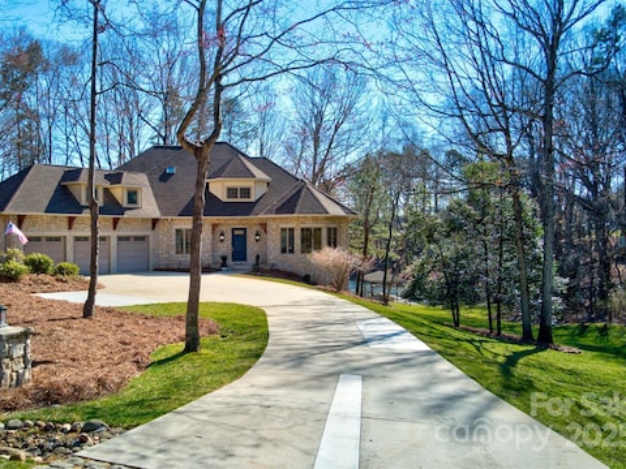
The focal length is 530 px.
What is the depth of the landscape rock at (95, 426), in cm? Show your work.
Endpoints: (80, 429), (107, 425)
Actual size ≈ 26.7 cm
Apparent size = √((107 - 80)² + (429 - 425)²) = 27 px
Distance = focal length × actual size / apparent size = 530 × 26.7 / 27 = 524.1 cm
